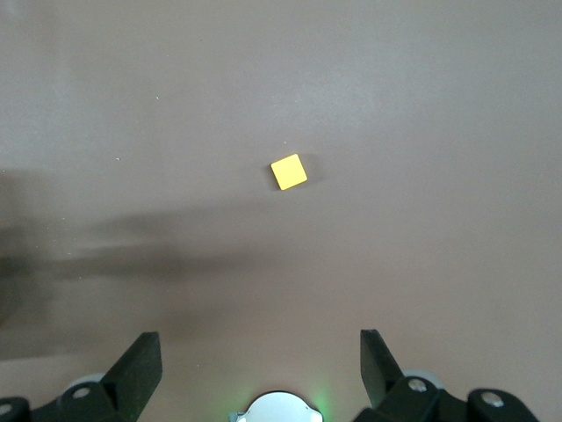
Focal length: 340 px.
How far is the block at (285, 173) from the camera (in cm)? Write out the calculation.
Actual span ≈ 5.3 cm
Edge pixels: (275, 178), (302, 166)
Span in the image = √((302 − 275)² + (178 − 166)²) = 30 px
Distance = focal length × actual span ÷ span in the image = 340 × 5.3 ÷ 30 = 60.1 cm
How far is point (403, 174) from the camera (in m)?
0.64
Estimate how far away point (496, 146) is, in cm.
62.7
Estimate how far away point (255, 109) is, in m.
0.62
